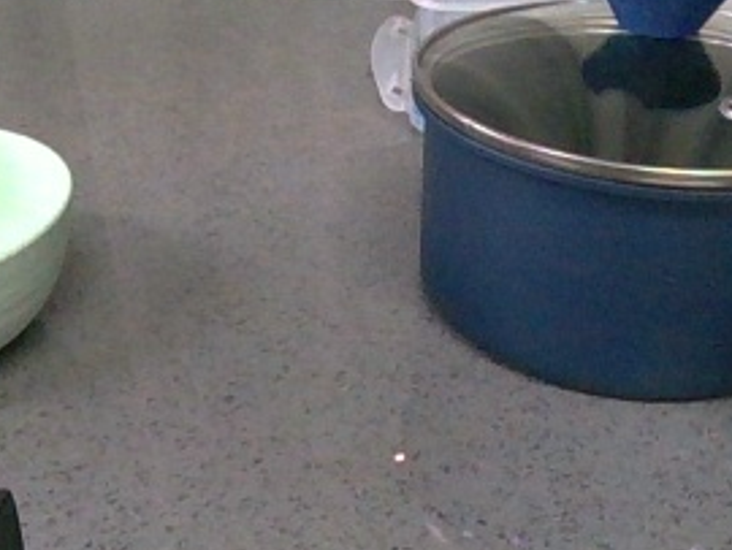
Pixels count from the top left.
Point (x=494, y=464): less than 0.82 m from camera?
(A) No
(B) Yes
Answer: (B)
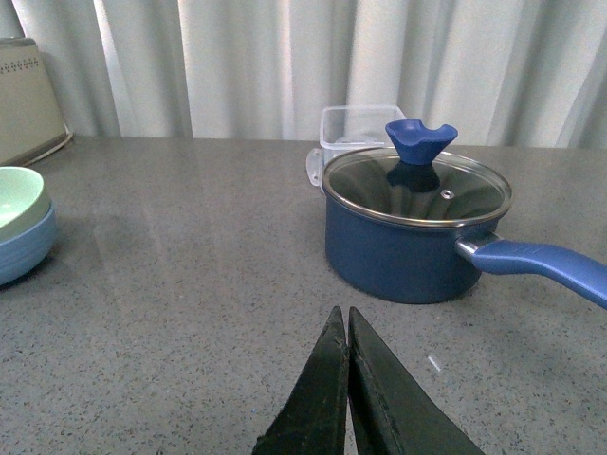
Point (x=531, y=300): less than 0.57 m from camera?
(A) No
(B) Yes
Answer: (B)
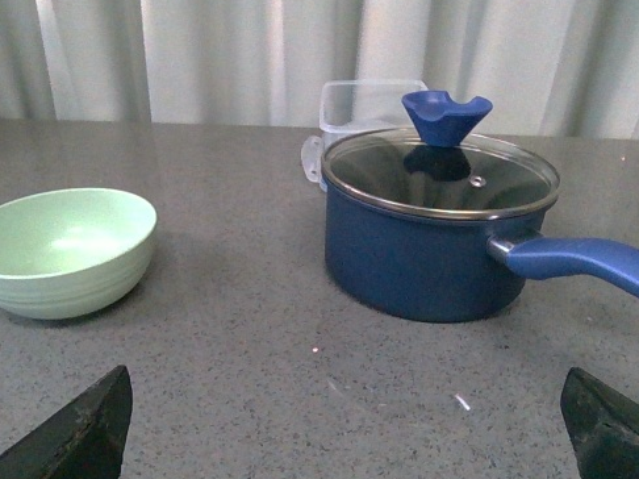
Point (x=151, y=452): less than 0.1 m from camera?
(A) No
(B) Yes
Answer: (A)
